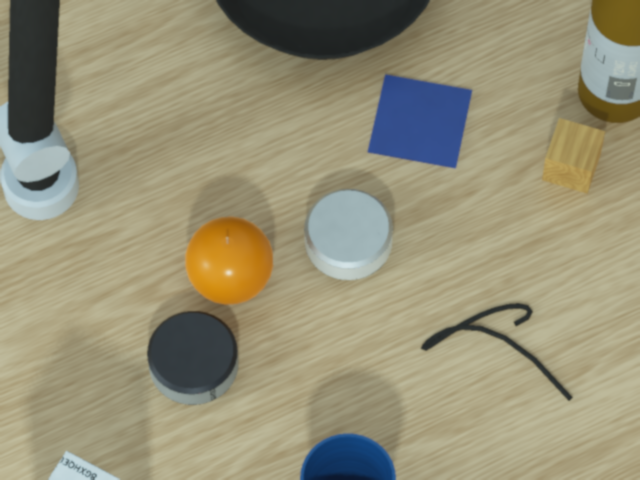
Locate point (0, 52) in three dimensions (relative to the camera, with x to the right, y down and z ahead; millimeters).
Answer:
(-322, -189, 2528)

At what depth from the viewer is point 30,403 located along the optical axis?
2.36 metres

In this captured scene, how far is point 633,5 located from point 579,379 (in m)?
0.35

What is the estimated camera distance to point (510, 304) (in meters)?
2.40

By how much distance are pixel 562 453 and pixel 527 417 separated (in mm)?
48

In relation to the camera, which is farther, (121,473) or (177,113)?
(177,113)

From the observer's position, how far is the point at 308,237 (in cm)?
239.7

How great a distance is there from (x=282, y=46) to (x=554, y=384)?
1.478 feet

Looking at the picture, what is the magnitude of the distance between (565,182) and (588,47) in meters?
0.14

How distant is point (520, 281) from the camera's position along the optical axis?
2.41 m

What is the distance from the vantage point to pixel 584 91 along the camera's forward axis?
2.47m

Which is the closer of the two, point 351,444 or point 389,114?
point 351,444

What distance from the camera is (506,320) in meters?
2.39

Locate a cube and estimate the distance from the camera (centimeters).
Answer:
[573,155], 241.8 centimeters

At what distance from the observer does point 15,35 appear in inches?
86.25

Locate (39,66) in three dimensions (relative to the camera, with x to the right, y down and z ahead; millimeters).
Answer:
(-249, -154, 2224)

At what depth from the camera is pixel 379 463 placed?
2.25m

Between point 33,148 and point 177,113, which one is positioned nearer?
point 33,148
